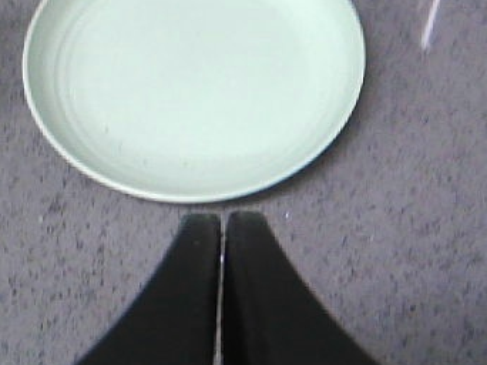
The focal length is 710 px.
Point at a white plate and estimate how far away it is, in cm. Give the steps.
Pixel: (194, 53)
Endpoints: (23, 62), (363, 62)
Apparent span = 363 - 23 = 340 px
Actual span ≈ 19.3 cm
Depth = focal length × actual span / apparent span = 710 × 19.3 / 340 = 40.3 cm
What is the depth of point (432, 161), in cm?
39.8
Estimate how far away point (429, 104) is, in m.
0.417
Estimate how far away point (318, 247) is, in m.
0.371
